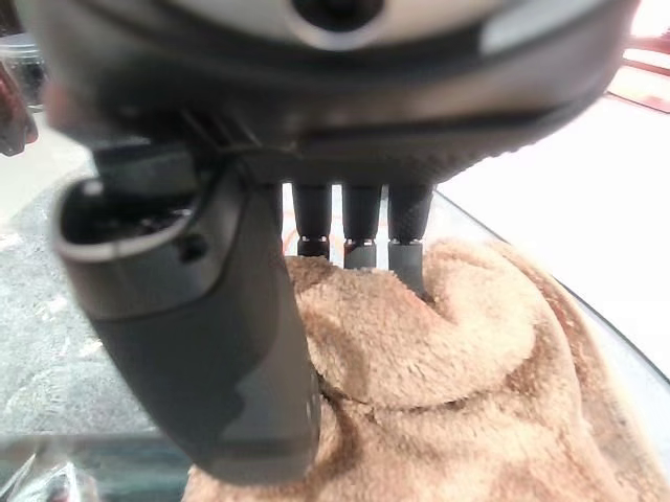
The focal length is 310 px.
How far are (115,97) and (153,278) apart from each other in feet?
0.086

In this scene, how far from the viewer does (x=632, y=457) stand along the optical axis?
0.335 ft

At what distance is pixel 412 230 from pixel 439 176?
0.034 metres

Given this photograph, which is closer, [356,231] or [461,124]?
[461,124]

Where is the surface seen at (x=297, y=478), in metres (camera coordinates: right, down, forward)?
(-0.008, 0.049, 0.071)

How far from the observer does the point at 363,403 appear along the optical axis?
83mm

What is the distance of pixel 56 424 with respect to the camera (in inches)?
7.03

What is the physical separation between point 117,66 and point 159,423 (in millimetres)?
56

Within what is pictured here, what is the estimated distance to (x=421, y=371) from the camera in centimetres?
7.8

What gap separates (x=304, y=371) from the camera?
0.067m

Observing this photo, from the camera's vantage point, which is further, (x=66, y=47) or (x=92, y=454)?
(x=92, y=454)

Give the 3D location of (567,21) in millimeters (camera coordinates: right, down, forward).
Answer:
(31, -32, 41)

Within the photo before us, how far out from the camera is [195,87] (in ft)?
0.145

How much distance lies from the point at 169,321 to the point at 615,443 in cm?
14.1

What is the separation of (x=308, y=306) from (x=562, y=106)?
6.9cm

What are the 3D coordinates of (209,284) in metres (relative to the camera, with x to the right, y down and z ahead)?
(-0.018, 0.003, 0.046)

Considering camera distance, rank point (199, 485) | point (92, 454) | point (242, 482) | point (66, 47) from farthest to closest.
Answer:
point (92, 454) → point (199, 485) → point (242, 482) → point (66, 47)

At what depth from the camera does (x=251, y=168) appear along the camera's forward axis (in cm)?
6.2

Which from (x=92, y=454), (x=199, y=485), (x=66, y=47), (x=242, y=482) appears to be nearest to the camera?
(x=66, y=47)

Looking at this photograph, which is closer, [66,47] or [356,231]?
[66,47]

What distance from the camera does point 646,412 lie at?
0.496 ft

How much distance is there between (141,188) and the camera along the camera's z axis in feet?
0.146
